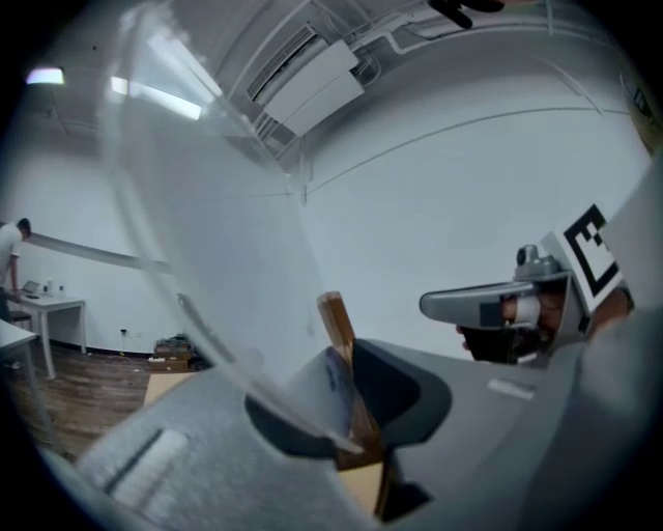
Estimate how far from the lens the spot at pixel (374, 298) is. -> Approximately 0.858m.
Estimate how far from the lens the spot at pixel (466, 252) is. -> Approximately 0.591m.
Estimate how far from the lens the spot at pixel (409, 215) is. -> Approximately 0.791m.
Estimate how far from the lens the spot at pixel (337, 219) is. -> Approximately 1.137m.
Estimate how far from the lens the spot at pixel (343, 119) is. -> Approximately 1.330m.
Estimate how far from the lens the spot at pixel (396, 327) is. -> Approximately 0.752m.
